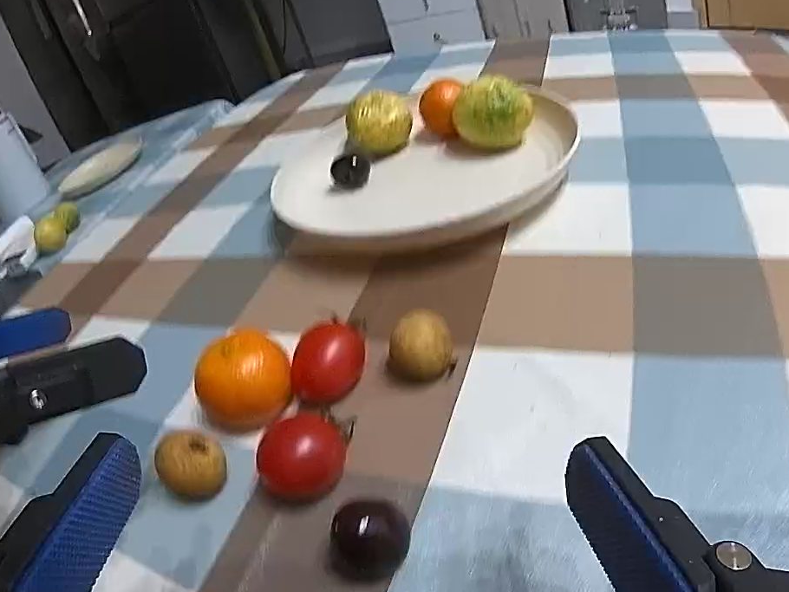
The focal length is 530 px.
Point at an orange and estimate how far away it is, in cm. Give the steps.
Pixel: (242, 372)
Edge pixels: (240, 330), (244, 429)
Size in the image = sqrt((244 - 240)^2 + (429 - 330)^2) = 99 px
Real size: about 4.0 cm
Distance from the camera = focal length * real size / size in the image = 530 * 4.0 / 99 = 21.4 cm
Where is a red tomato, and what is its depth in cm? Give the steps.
Pixel: (329, 356)
Edge pixels: (293, 355), (362, 372)
Size in the image = sqrt((362 - 293)^2 + (372 - 355)^2) = 71 px
Real size: about 2.8 cm
Distance from the camera = focal length * real size / size in the image = 530 * 2.8 / 71 = 20.9 cm
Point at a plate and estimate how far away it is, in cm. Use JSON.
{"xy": [112, 160], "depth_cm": 96.1}
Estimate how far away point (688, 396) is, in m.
0.162
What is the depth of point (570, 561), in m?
0.136
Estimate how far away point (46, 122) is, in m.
2.698
